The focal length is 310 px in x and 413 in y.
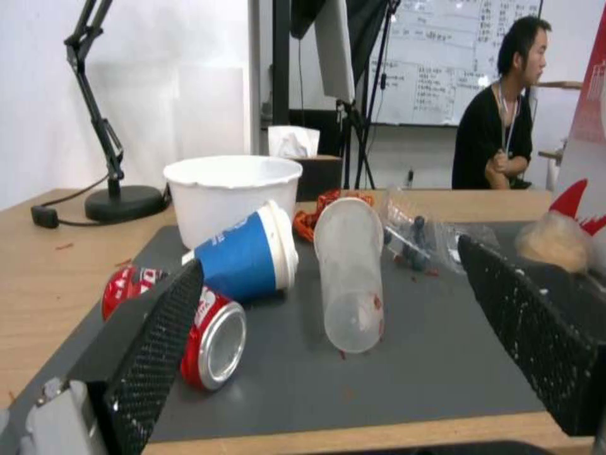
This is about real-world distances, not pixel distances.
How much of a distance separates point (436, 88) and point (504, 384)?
269.1 cm

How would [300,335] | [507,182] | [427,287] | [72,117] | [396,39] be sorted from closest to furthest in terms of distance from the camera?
[300,335]
[427,287]
[72,117]
[507,182]
[396,39]

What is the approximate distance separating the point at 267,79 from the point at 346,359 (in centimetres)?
248.6

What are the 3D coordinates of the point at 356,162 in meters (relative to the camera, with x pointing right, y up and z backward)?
(0.495, 0.449, -2.735)

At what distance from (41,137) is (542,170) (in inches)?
140.90

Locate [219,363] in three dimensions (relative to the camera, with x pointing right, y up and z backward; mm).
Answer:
(-68, -83, -256)

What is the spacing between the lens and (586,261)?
430 mm

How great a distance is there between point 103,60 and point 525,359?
0.881m

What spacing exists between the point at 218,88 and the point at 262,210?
0.437 meters

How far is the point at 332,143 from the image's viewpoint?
107.50 inches

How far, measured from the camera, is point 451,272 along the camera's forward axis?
43.9 centimetres

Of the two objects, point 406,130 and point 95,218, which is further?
point 406,130

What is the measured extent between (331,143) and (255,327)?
2.506m

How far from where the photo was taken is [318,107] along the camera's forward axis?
2691 millimetres

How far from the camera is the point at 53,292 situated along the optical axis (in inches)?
15.20

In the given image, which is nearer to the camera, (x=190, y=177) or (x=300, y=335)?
(x=300, y=335)

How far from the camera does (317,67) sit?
8.513 feet

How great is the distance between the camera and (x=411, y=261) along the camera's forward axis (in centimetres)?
45.6

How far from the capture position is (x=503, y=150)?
6.031 ft

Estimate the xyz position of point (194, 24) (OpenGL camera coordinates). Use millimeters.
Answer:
(-250, 363, -721)

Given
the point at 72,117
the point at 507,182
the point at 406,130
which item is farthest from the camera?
the point at 406,130

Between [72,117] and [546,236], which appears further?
[72,117]

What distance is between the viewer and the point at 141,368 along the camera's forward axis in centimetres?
7.6
